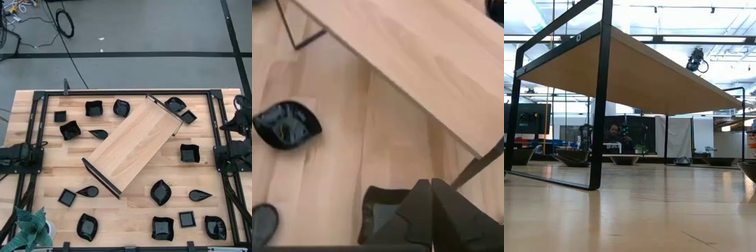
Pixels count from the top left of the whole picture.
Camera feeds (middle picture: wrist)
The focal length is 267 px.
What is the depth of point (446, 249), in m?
0.08
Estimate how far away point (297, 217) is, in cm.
39.2
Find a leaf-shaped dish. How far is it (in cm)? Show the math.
Position in the image: (286, 124)
Opposite edges: (263, 139), (310, 110)
Size in the image = sqrt((310 - 263)^2 + (139 - 110)^2) = 55 px
True size: about 8.4 cm
Depth = focal length * true size / size in the image = 267 * 8.4 / 55 = 40.8 cm
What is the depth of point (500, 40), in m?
0.39
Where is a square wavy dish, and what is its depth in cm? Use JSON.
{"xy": [384, 210], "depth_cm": 39.7}
